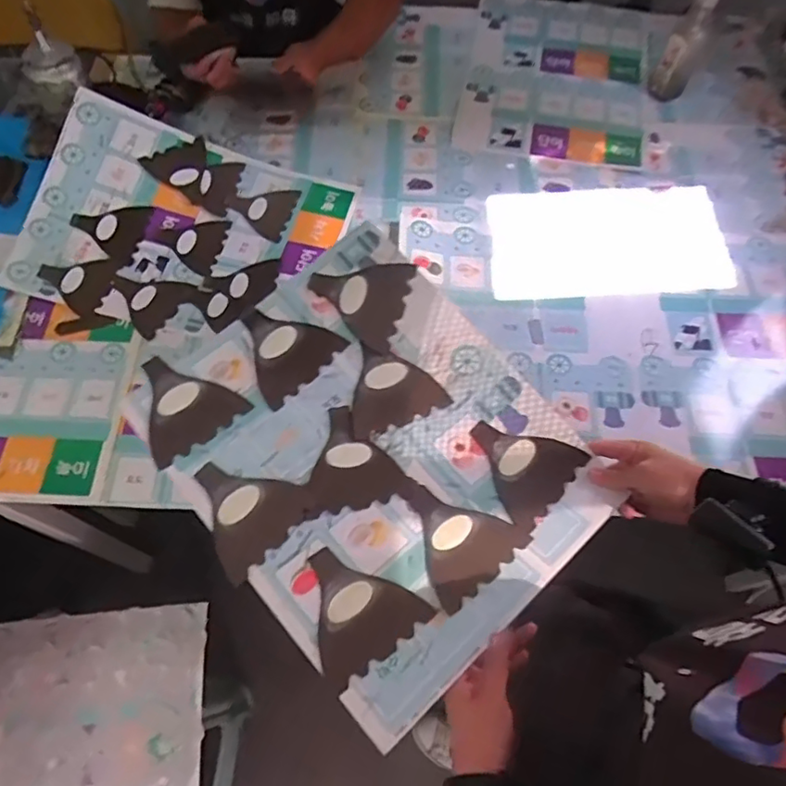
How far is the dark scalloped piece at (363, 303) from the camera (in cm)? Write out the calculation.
Endpoints: (308, 288), (412, 288)
Real size ≈ 12.2 cm
Apparent size = 412 - 308 = 104 px
Focal length ≈ 590 px
Depth = focal length * real size / apparent size = 590 * 12.2 / 104 = 69.2 cm
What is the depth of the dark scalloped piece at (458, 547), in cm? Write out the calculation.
Endpoints: (403, 487), (497, 576)
Real size ≈ 13.6 cm
Apparent size = sqrt((497 - 403)^2 + (576 - 487)^2) = 129 px
Depth = focal length * real size / apparent size = 590 * 13.6 / 129 = 62.2 cm
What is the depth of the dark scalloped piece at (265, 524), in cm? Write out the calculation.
Endpoints: (224, 571), (311, 493)
Real size ≈ 12.3 cm
Apparent size = sqrt((311 - 224)^2 + (571 - 493)^2) = 117 px
Depth = focal length * real size / apparent size = 590 * 12.3 / 117 = 62.0 cm
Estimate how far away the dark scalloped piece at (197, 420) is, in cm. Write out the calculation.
Endpoints: (161, 358), (161, 470)
Real size ≈ 12.5 cm
Apparent size = 470 - 358 = 112 px
Depth = focal length * real size / apparent size = 590 * 12.5 / 112 = 65.8 cm
